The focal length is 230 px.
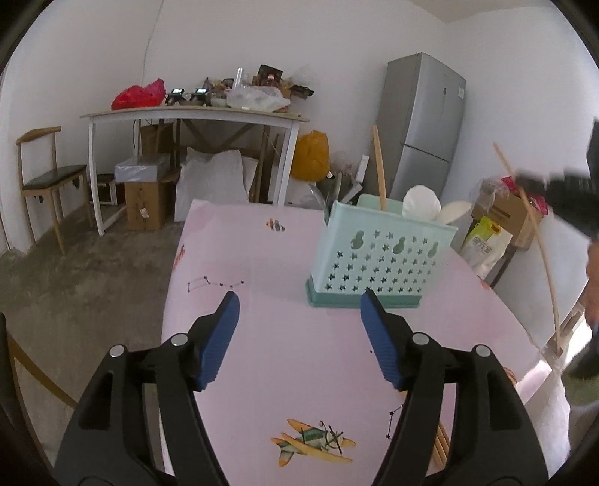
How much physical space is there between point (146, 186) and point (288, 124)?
86.8 cm

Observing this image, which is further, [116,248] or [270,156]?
[270,156]

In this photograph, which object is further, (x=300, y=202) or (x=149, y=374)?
(x=300, y=202)

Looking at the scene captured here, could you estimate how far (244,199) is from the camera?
1.61m

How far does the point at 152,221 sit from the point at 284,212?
104.6 centimetres

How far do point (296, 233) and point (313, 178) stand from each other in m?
1.40

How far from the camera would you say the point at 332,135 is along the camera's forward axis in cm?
216.8

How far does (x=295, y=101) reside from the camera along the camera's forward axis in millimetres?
1957

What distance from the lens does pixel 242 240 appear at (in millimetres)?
418

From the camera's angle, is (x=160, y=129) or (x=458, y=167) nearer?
(x=160, y=129)

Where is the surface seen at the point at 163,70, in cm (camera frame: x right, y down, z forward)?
(-138.0, -167.3, 151.3)

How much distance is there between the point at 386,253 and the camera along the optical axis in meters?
0.28

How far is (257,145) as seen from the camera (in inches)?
76.06

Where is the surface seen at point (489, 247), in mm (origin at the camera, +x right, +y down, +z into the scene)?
(1175, 64, 1071)

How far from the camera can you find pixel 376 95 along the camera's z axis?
2030 millimetres

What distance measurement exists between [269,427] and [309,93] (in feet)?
7.51

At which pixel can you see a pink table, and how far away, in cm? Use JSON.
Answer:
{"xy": [299, 336], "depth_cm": 25.2}

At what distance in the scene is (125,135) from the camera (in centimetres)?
151.1

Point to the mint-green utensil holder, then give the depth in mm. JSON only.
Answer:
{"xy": [381, 261], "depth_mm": 282}
